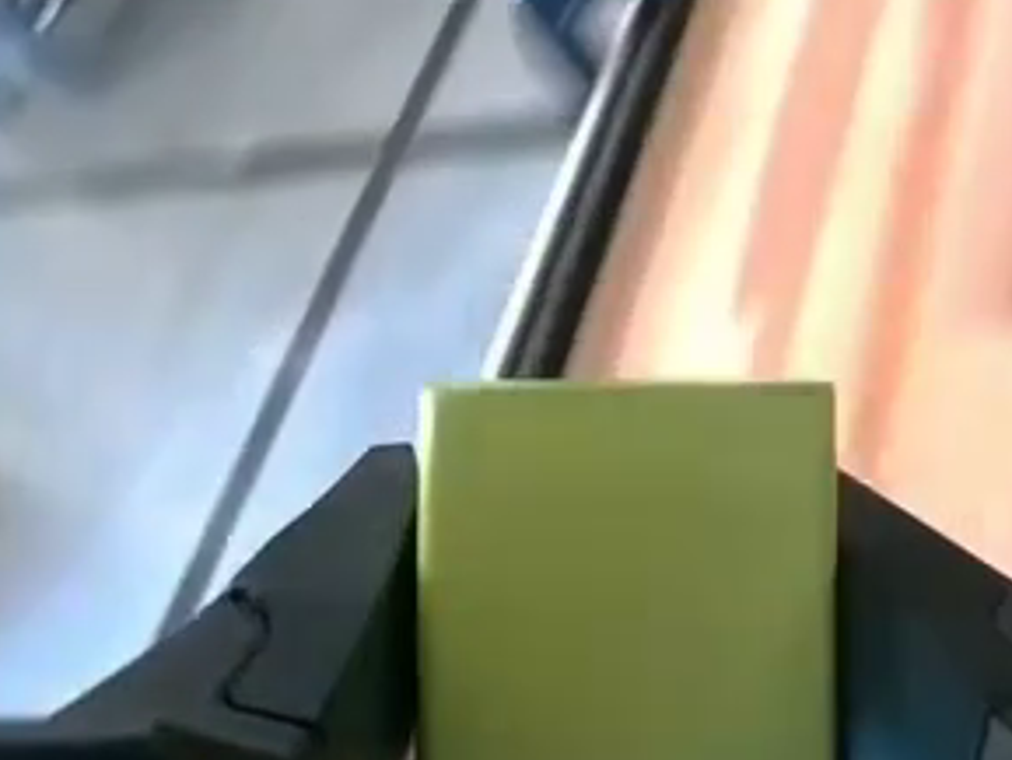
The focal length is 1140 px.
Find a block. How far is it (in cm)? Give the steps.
Position in the image: (625, 502)
Edge pixels: (418, 602), (831, 602)
Apparent size = 831 - 418 = 413 px
Physical size ≈ 2.9 cm
Depth = focal length · physical size / apparent size = 1140 · 2.9 / 413 = 8.0 cm
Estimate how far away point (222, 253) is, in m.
2.567
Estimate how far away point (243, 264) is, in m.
2.487
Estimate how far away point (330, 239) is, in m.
2.348
